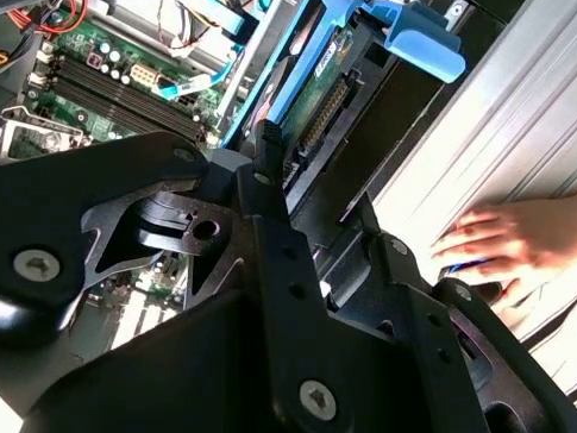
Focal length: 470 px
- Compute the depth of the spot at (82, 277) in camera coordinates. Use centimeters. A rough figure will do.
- 7 cm
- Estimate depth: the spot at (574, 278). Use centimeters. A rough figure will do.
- 56 cm
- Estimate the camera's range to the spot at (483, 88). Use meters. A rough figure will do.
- 0.42 m
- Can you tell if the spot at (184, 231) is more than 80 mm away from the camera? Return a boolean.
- true
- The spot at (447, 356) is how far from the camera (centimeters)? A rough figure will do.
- 9 cm
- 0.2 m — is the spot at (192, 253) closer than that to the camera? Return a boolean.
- true
